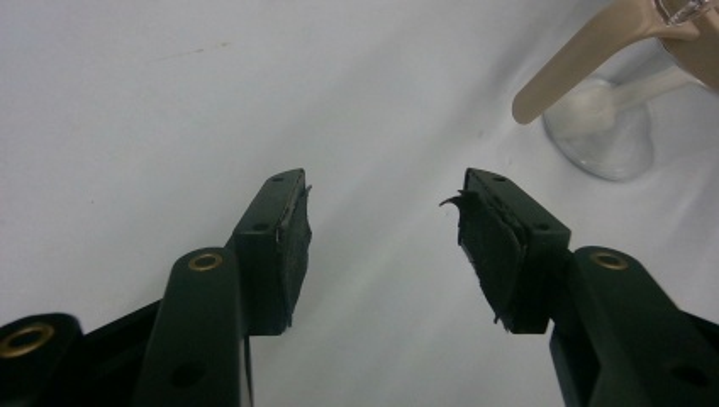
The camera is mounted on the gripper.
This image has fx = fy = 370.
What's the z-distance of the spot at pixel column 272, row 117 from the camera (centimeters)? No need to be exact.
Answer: Roughly 20 centimeters from the viewpoint.
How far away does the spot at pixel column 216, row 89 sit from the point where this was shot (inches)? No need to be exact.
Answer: It's 8 inches away.
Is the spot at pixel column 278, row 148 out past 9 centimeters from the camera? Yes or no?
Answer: Yes.
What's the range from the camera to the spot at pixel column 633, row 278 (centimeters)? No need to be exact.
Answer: 7 centimeters from the camera.
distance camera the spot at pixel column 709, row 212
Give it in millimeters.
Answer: Roughly 217 millimeters.
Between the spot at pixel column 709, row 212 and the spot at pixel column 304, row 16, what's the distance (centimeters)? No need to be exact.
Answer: My estimate is 27 centimeters.
